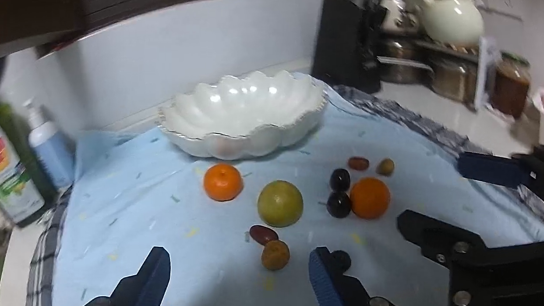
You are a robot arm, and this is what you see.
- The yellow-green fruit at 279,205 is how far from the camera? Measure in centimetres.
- 26.3cm.
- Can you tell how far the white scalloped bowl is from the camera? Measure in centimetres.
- 50.3cm.
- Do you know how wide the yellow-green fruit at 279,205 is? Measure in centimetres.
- 4.7cm.
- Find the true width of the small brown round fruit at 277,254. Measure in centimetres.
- 2.5cm.
